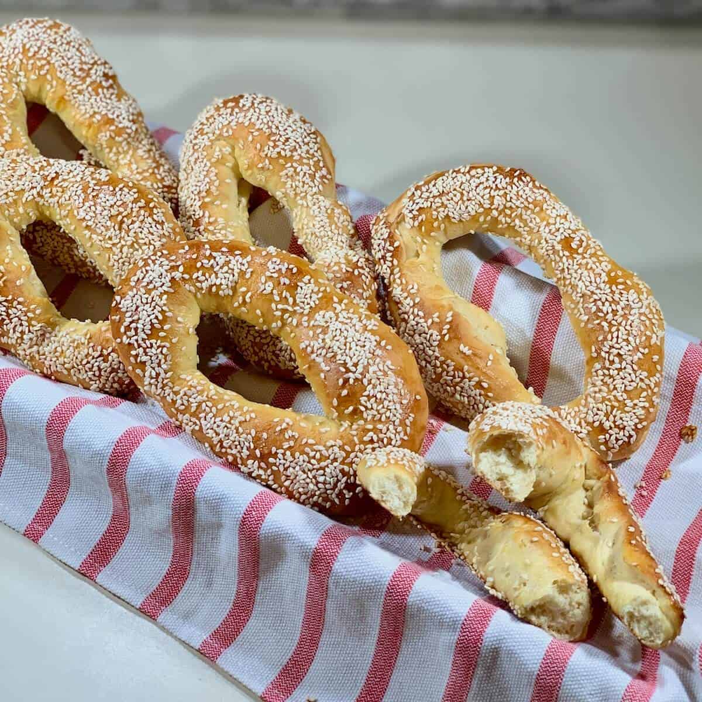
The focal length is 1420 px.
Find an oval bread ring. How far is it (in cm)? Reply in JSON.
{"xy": [319, 344], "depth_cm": 56.7}
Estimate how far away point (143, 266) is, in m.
0.583
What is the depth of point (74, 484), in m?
0.582
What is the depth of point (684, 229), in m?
0.788
